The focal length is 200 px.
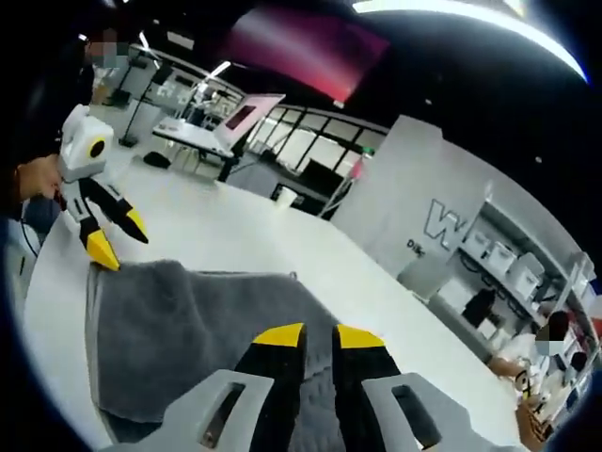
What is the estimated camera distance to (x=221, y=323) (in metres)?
0.186

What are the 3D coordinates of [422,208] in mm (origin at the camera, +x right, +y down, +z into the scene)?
(1479, -362, 2383)

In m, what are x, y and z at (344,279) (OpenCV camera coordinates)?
(0.093, 0.128, 0.572)

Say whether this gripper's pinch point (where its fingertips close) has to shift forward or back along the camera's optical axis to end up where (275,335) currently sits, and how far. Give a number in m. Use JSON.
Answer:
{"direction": "back", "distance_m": 0.042}

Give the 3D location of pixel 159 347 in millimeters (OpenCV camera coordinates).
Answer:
(-131, 96, 111)

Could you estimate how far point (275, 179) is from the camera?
7.464 ft

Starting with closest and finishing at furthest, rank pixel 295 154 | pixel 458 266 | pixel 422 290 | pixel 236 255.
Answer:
1. pixel 236 255
2. pixel 422 290
3. pixel 458 266
4. pixel 295 154

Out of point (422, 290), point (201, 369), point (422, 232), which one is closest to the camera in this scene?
point (201, 369)

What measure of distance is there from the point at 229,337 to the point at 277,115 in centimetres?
627.8

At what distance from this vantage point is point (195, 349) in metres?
0.135

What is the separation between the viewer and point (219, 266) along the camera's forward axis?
0.995ft

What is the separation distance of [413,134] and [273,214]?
9.000 ft

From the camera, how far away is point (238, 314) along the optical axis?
0.217 meters

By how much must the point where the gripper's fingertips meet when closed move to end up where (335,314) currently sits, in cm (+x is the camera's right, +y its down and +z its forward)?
(3.3, 10.3, 24.7)

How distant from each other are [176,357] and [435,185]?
2.926m

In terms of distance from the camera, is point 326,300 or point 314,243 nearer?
point 326,300

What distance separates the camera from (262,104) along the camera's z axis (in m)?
0.535

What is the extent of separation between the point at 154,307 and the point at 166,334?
1.28 inches

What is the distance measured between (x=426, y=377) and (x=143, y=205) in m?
0.700

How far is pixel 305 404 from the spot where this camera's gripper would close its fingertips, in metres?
0.133

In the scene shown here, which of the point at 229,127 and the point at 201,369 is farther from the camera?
the point at 229,127

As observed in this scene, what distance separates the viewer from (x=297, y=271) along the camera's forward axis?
44.8 cm

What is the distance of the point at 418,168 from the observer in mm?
2399

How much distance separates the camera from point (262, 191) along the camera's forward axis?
2.381 meters

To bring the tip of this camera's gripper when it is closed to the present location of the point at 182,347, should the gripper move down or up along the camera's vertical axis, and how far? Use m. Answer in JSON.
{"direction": "down", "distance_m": 0.044}

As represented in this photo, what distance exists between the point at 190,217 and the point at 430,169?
2.843 m

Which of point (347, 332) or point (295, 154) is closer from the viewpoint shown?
point (347, 332)
